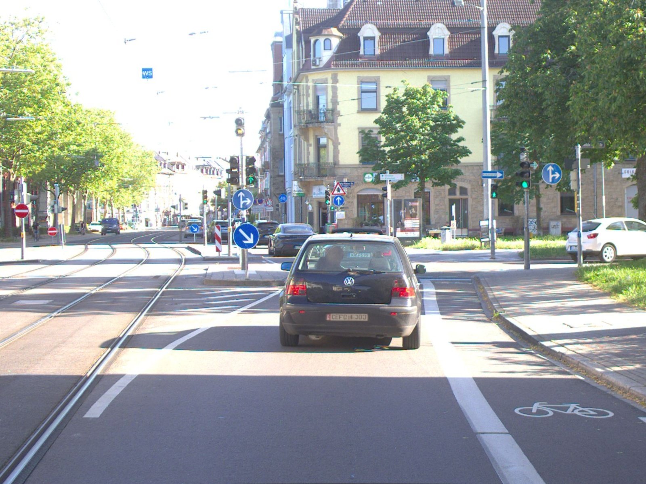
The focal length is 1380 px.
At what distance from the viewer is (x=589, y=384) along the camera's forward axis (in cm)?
1345

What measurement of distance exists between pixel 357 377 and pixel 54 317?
952cm

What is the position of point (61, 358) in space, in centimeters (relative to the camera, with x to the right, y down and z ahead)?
(-288, 127, 1529)

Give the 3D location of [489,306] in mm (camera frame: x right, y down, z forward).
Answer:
(3056, 1180, 25265)

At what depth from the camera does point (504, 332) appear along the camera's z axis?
19915 millimetres

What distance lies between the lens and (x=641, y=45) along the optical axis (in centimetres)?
2373

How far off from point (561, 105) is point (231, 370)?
19927 millimetres

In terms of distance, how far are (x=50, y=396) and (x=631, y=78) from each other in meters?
15.3

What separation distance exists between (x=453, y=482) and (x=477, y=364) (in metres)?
7.05

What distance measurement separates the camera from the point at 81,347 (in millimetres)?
16617

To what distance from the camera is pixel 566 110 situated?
32.4m

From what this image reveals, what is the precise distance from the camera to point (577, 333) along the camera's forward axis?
1842 cm

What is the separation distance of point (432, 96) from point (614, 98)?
166 feet

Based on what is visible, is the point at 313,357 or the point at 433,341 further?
the point at 433,341

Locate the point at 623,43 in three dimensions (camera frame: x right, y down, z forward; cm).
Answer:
(574, -377, 2634)

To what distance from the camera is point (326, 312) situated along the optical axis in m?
15.7

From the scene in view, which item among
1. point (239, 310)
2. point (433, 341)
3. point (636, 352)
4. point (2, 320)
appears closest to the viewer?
point (636, 352)

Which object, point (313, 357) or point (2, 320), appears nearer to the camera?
point (313, 357)

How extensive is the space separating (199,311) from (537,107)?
49.0 feet

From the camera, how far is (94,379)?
13.5 metres

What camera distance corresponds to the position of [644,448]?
373 inches

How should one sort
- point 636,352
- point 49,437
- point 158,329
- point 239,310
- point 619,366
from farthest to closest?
point 239,310
point 158,329
point 636,352
point 619,366
point 49,437

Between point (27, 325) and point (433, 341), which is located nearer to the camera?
point (433, 341)
